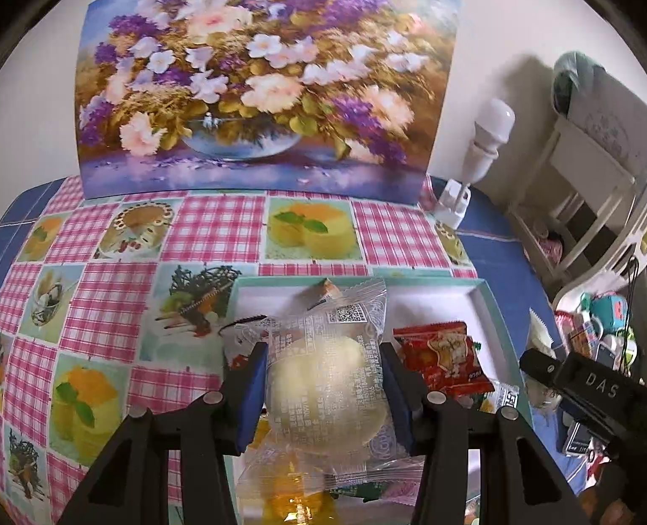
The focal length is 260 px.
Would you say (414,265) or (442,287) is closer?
(442,287)

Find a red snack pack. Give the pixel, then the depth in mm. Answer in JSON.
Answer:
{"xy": [443, 358], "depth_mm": 178}

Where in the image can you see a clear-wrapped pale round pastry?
[324, 393]

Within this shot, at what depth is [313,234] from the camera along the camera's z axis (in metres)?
0.33

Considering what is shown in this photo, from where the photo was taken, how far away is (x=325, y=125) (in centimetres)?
32.3

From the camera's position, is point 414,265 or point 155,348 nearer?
point 155,348

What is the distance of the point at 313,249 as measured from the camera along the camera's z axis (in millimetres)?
310

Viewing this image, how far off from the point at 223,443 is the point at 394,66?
412mm

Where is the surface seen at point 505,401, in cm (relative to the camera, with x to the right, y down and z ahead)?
(18.7, 13.6, 18.6)

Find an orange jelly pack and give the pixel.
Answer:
[291, 497]

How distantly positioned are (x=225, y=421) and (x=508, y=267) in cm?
45.5

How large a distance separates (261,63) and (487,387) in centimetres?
43.1

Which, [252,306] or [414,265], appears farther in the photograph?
[414,265]

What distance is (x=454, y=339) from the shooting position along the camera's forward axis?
18.4 cm

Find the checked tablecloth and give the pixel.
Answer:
[90,288]

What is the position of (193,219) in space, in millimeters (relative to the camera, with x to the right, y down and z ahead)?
(-174, -61, 315)

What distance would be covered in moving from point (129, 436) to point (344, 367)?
0.08 m

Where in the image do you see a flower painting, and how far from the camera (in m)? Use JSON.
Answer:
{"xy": [259, 90], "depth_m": 0.283}

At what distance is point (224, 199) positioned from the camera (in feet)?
1.14

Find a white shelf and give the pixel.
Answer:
(588,195)

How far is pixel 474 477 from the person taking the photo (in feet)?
0.51

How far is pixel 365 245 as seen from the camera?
32.8cm

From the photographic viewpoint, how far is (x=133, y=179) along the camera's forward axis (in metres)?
0.32
